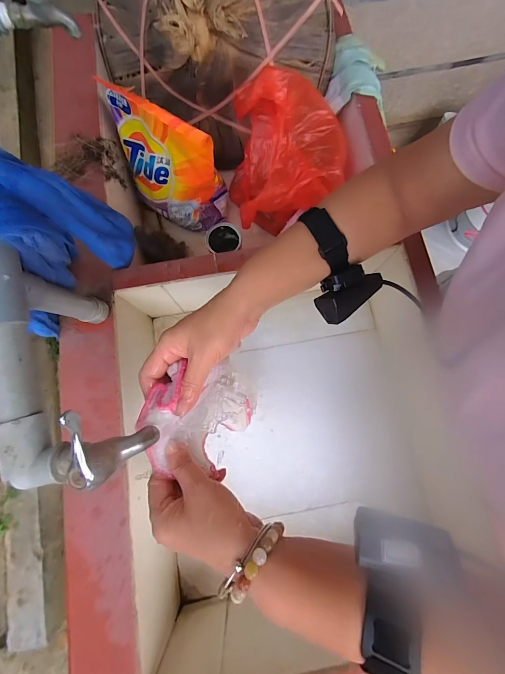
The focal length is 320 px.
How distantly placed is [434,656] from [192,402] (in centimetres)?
23.6

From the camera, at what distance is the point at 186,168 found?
50.9 centimetres

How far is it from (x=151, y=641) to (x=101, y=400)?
305 millimetres

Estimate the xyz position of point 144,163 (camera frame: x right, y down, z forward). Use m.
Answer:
(-0.204, -0.336, 0.581)

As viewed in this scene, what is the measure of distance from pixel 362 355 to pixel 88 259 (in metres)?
0.533

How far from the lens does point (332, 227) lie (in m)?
0.291

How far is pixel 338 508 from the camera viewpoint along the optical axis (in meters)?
0.600

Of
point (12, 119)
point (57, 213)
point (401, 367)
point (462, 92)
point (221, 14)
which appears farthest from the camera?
point (12, 119)

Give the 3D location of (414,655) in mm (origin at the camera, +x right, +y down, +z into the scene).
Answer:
(105, 201, 230)

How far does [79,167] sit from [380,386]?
678 millimetres

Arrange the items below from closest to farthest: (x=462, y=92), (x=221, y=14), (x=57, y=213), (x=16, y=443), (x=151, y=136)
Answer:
(x=16, y=443)
(x=57, y=213)
(x=221, y=14)
(x=151, y=136)
(x=462, y=92)

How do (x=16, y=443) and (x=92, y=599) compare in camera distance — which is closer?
(x=16, y=443)

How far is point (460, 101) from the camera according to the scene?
3.496ft

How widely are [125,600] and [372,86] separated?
0.878 m

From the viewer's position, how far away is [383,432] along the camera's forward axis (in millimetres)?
622

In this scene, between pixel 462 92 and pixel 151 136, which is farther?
pixel 462 92

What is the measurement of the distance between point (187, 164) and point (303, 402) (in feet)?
1.579

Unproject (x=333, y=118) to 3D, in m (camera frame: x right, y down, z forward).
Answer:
(0.146, -0.392, 0.526)

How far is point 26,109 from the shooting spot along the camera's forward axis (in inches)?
60.90

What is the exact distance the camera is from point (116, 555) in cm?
45.4

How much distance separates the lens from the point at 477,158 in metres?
0.200

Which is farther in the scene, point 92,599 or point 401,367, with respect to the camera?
point 401,367

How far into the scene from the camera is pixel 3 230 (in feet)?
0.910
